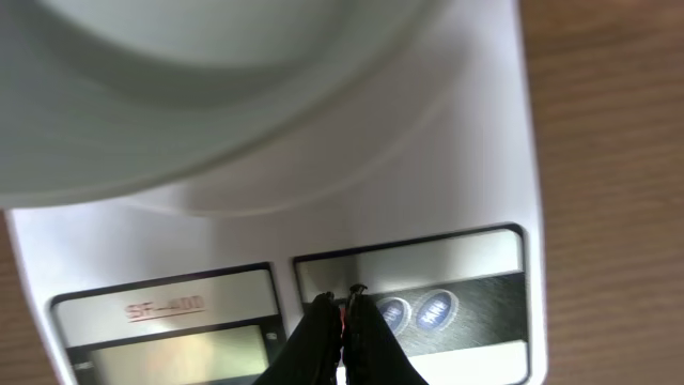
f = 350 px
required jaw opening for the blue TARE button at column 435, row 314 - 12 millimeters
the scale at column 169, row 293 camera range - 101 millimeters
